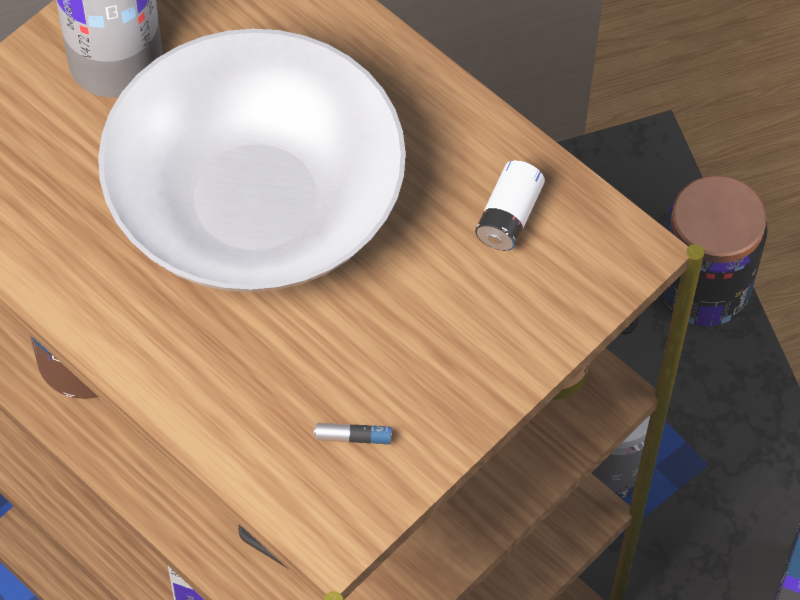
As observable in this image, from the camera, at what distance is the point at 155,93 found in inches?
60.55

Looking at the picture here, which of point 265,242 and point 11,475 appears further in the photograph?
point 11,475

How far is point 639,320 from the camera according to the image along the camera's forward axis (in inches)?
85.99

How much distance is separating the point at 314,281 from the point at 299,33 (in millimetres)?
182

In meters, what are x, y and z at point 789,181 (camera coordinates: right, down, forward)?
(0.521, -0.159, 3.365)

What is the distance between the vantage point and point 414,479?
4.771 ft

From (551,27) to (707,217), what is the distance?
1.412 feet

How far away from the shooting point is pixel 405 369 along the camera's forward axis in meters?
1.49

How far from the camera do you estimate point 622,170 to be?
2.26 meters

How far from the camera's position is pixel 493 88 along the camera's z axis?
252.0cm

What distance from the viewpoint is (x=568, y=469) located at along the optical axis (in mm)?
1671

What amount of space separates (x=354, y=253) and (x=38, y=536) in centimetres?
69.1

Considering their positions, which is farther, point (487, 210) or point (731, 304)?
point (731, 304)

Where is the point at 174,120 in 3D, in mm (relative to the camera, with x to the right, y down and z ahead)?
(-139, -111, 1549)

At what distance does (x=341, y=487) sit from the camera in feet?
4.76

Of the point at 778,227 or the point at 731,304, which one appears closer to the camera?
the point at 731,304

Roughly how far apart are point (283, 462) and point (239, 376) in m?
0.06

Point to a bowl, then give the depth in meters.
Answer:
[252,159], 1.553 meters
